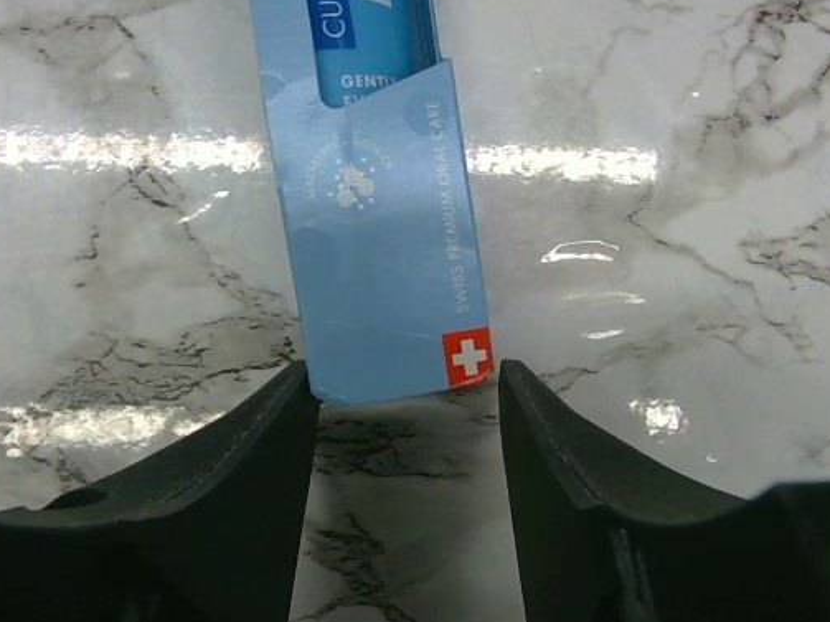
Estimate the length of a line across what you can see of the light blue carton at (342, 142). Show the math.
Real span ~ 3.5 cm
Edge pixels: (273, 153), (459, 124)
Apparent span = sqrt((459 - 273)**2 + (153 - 124)**2) = 188 px
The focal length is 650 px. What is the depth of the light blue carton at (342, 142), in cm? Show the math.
Depth = focal length * real span / apparent span = 650 * 3.5 / 188 = 12.1 cm
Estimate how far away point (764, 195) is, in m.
0.17
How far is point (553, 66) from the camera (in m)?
0.16
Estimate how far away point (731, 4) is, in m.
0.16
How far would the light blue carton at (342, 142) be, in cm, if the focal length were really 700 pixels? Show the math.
Depth = focal length * real span / apparent span = 700 * 3.5 / 188 = 13.0 cm
